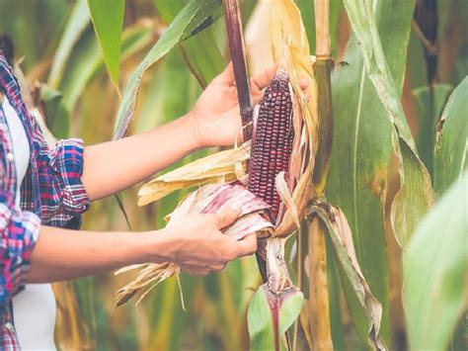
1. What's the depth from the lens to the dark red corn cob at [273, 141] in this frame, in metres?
1.664 m
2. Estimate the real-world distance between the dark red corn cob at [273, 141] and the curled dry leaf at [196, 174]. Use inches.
5.1 in
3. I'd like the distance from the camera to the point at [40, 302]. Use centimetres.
168.1 cm
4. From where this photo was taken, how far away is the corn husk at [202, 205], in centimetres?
170.9 cm
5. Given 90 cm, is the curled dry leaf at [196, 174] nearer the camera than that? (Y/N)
N
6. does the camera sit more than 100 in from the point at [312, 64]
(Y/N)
N
